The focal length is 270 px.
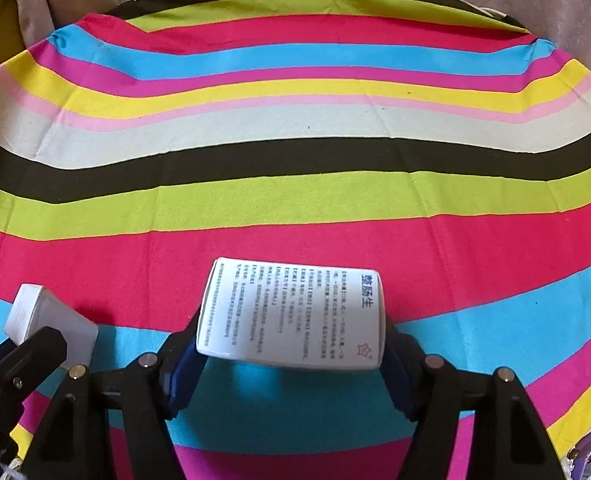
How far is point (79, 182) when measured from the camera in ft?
0.630

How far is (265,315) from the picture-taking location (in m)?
0.090

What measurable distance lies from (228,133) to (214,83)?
0.410 feet

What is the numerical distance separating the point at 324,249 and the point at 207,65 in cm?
32.5

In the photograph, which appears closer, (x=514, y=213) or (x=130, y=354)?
(x=130, y=354)

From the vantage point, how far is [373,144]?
0.203m

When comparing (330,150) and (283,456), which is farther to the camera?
(330,150)

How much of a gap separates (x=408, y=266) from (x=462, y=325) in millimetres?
50

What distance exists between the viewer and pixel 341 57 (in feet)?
0.991

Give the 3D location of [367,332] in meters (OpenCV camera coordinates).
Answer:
(0.025, 0.032, 0.086)

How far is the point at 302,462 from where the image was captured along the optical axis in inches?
3.66

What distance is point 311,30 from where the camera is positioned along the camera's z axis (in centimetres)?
31.3

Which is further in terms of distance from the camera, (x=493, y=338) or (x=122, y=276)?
(x=122, y=276)

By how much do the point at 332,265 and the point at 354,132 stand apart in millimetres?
129

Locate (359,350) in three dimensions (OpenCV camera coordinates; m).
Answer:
(0.022, 0.038, 0.083)

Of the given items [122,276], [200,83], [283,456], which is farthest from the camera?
[200,83]

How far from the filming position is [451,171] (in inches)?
7.40

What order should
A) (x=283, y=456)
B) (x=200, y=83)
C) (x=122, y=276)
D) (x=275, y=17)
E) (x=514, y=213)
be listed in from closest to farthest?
(x=283, y=456) → (x=122, y=276) → (x=514, y=213) → (x=200, y=83) → (x=275, y=17)

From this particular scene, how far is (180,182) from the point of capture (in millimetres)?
183

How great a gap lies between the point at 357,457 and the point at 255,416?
5.5 centimetres

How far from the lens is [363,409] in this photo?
0.350 feet

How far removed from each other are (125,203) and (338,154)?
0.171 m

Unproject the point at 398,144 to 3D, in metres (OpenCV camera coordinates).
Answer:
(0.088, -0.082, 0.204)
